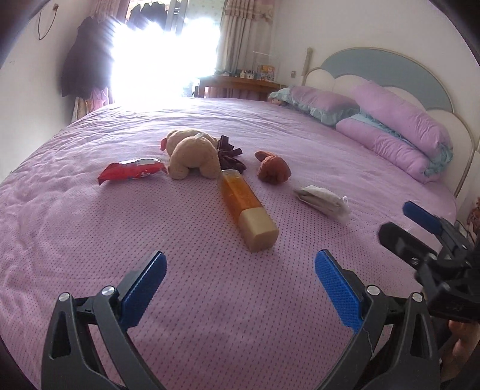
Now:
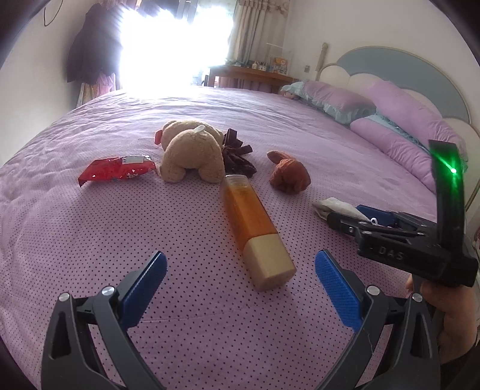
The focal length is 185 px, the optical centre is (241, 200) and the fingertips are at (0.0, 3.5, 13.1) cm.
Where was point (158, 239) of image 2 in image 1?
[172, 219]
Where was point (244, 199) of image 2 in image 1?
[237, 186]
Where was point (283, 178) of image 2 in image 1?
[267, 172]
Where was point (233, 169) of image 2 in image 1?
[227, 167]
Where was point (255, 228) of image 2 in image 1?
[246, 203]
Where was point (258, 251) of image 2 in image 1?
[248, 218]
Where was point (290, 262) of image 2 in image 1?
[274, 226]
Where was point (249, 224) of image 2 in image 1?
[241, 201]
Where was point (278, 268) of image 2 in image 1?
[265, 229]
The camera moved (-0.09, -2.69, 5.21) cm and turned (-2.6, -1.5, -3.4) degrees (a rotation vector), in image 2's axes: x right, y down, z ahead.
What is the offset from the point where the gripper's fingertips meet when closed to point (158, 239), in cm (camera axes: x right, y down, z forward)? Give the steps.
Match in image 1: (172, 219)
Lens distortion: too large to triangulate
Depth ~ 14.8 cm
Right of the camera ~ -7.2 cm
Down from the camera ~ 3.4 cm
From the fingertips = (right, down, depth) - fingertips = (-7.2, 3.4, 14.8) - (0.0, 3.5, 13.1) = (-7.2, -0.1, 1.7) cm
Would closing now pinch that exact spot? no
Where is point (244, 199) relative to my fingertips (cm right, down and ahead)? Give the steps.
Match in image 1: (237, 186)
Lens distortion: small
Corrected for the turn = (237, 186) rotated by (2.6, 1.5, 3.4) degrees = (243, 177)
Parallax in y = 177 - 199 = -22 px
Pixels from centre = 177 - 200 = -23 px
Depth = (focal length * move down - pixels from centre * move ahead) / parallax = (185 * (-2.69) - (-23) * 5.21) / (-22) = (-497.65 - (-119.83)) / (-22) = -377.82 / (-22) = 17.2 cm
Right of the camera = (x - centre x) * depth / focal length = (244 - 241) * 17.2 / 185 = 0.3 cm
Down from the camera = (y - centre y) * depth / focal length = (199 - 200) * 17.2 / 185 = -0.1 cm
From the fingertips = (right, down, depth) - fingertips = (0.3, -0.1, 17.2) - (0.0, 3.5, 13.1) = (0.3, -3.6, 4.1) cm
Would closing now pinch that exact spot? no
